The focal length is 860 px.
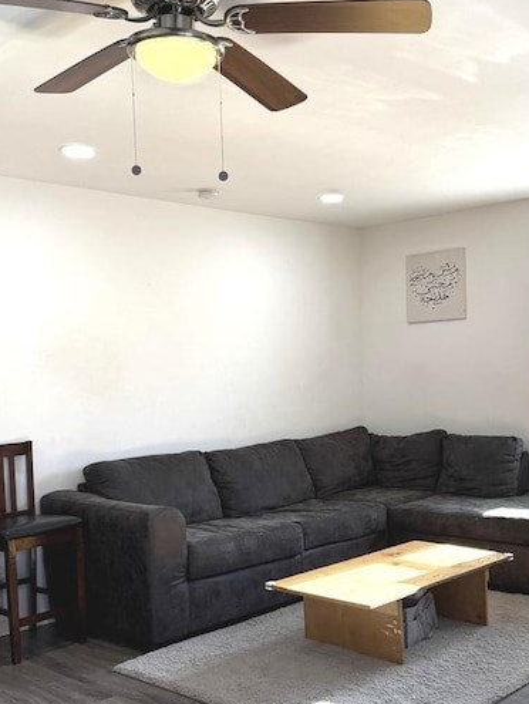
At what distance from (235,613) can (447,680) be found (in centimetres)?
127

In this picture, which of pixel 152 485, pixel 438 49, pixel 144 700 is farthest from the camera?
pixel 152 485

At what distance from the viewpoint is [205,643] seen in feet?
13.4

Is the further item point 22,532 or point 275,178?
point 275,178

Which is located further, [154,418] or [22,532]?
[154,418]

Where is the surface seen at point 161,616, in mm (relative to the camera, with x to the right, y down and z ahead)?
(-484, 1246, 4029)

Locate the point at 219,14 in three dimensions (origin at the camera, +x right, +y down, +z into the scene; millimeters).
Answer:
(-136, -1029, 2633)

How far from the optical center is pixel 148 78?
10.5 ft

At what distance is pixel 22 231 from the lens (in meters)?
4.73

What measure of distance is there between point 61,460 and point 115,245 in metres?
1.31

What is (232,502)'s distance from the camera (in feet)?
17.1

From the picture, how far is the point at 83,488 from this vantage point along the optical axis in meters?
4.81

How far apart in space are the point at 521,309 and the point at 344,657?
290 cm

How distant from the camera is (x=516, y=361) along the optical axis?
578cm

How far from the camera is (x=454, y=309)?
613 centimetres

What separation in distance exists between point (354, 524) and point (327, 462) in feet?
2.87

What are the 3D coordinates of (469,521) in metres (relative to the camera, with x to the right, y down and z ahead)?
(1.21, 0.99, 4.97)

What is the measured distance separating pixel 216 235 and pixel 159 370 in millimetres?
1032

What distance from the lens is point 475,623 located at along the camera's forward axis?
167 inches

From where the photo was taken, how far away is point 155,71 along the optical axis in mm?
2265

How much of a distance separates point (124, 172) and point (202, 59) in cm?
253

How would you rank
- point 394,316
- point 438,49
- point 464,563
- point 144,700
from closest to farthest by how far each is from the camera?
1. point 438,49
2. point 144,700
3. point 464,563
4. point 394,316

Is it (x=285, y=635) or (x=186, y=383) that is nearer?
(x=285, y=635)
